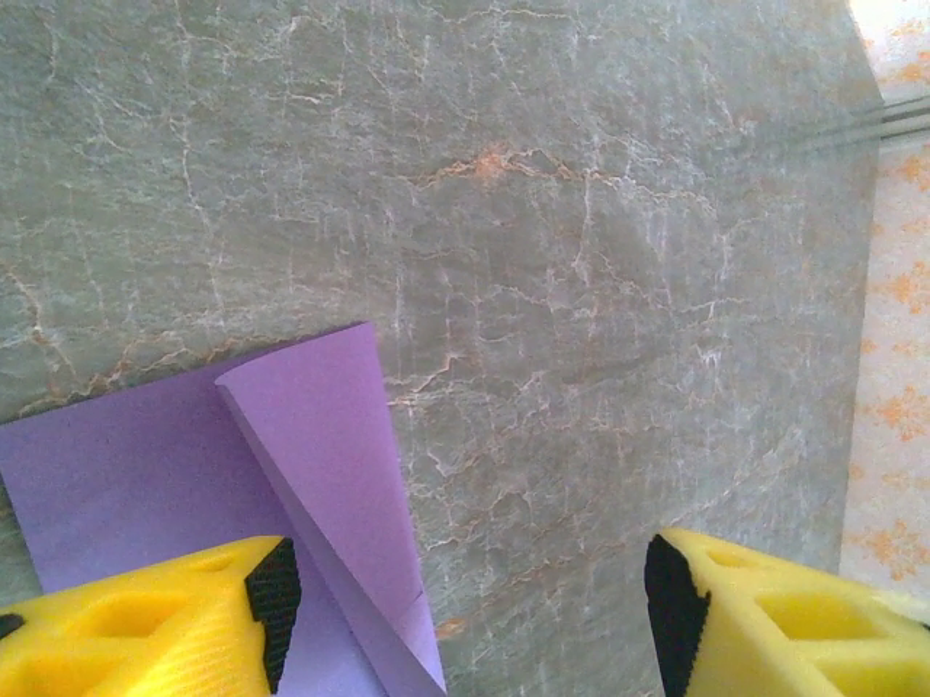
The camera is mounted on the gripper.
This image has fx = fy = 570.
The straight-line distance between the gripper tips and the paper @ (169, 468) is 3.2 in.
